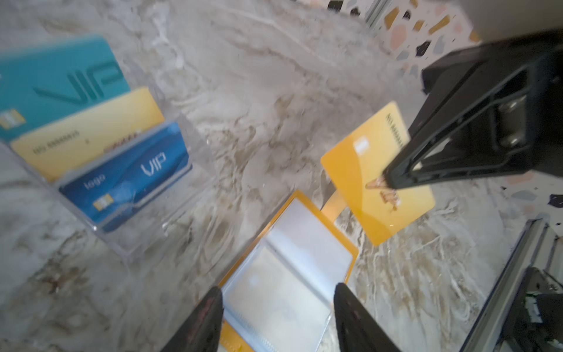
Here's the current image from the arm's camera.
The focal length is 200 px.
Along the gripper's pointing direction, how far is the fingertip plane from the gold VIP card at (384, 208)? 2.2 in
How far ahead of the fingertips, along the approach axis, is the gold credit card at (57, 148)? 2.6 in
Operator question: is the gold credit card at (57, 148) to the gripper's left in this view? yes
